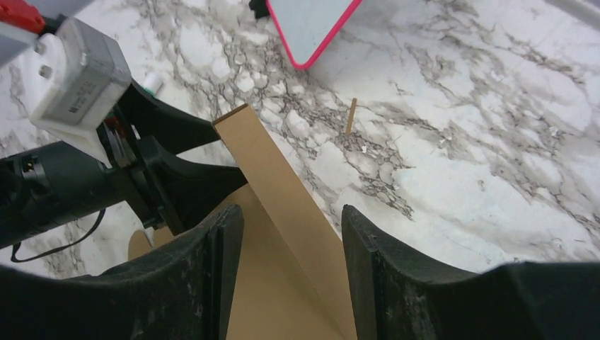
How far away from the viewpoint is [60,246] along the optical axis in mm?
352

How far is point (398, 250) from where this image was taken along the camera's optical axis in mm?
88

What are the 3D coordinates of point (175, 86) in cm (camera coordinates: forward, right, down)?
(40.3, -16.6, -11.3)

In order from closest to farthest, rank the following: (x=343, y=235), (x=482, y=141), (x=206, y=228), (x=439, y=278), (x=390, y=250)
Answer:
(x=439, y=278), (x=390, y=250), (x=206, y=228), (x=343, y=235), (x=482, y=141)

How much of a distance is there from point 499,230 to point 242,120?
272 millimetres

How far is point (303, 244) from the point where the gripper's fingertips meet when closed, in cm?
6.2

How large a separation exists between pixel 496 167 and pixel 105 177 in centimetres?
36.1

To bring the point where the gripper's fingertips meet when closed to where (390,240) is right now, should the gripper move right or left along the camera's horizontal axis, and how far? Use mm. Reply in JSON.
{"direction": "right", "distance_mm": 33}

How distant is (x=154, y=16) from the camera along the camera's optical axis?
446 millimetres

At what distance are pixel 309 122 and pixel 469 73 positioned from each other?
19.9 centimetres

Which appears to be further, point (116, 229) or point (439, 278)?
point (116, 229)

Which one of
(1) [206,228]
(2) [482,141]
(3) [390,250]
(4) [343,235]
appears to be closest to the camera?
(3) [390,250]

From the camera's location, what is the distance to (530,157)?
0.325 m

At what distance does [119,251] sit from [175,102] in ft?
0.626

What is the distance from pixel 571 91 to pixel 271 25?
1.210 ft

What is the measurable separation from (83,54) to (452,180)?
327mm

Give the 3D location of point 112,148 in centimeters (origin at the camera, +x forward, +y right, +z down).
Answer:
(18.9, -11.8, -1.4)

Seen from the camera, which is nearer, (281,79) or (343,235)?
(343,235)

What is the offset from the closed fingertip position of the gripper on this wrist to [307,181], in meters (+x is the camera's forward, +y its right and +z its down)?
(0.194, 0.012, -0.008)

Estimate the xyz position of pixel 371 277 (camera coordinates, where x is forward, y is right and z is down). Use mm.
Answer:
(81, 19, 28)

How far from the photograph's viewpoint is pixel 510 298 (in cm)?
3.3

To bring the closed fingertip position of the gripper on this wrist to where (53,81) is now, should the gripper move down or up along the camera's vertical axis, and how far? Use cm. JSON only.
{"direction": "up", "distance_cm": 6.1}

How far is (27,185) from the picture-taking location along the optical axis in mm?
191

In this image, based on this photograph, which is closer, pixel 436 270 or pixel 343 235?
pixel 436 270

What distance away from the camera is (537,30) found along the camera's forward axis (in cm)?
37.1

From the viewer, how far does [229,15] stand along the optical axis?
1.413ft

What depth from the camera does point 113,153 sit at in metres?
0.187
